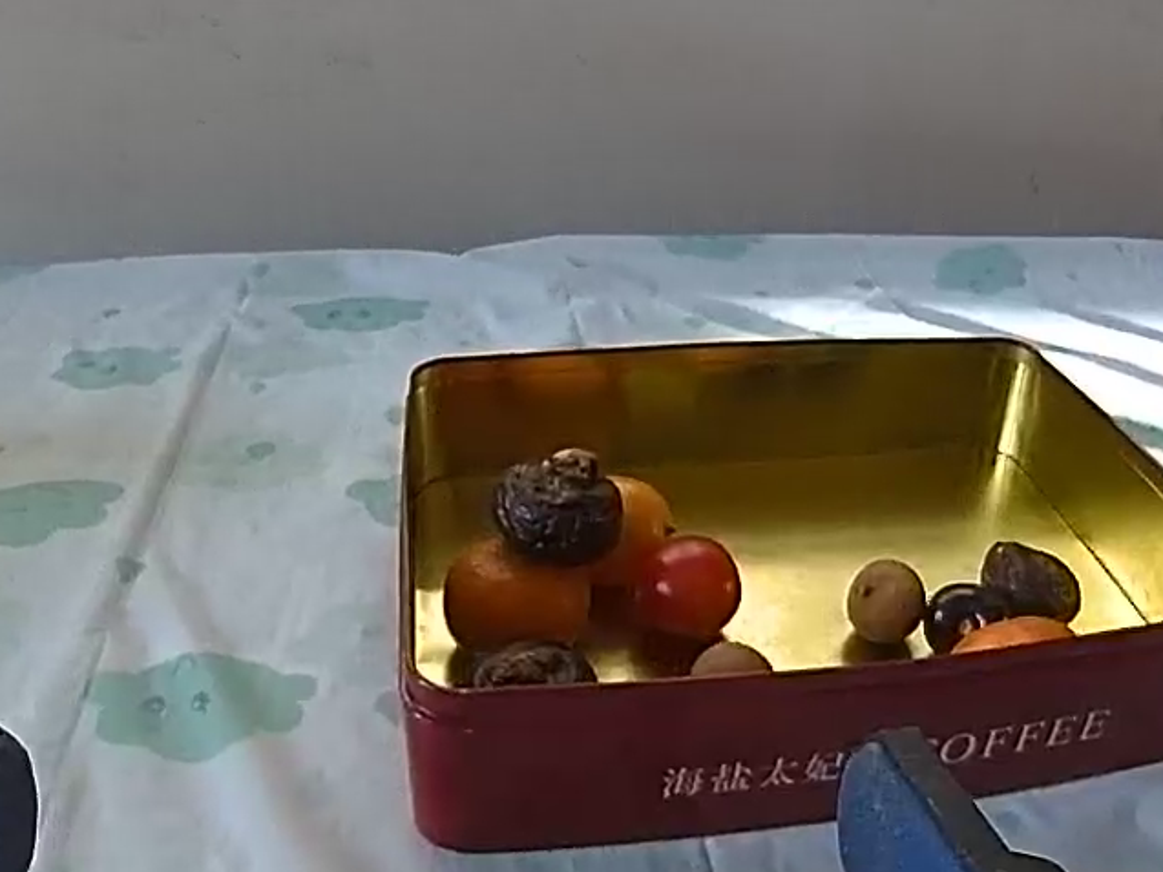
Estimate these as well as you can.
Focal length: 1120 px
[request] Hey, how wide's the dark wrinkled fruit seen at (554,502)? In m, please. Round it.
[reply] Just about 0.03 meters.
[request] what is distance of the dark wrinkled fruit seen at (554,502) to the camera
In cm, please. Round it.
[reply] About 30 centimeters.
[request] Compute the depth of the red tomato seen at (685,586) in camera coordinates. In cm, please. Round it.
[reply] Somewhere near 31 centimeters.
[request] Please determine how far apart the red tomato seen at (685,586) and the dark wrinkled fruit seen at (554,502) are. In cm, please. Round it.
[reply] Close to 5 centimeters.
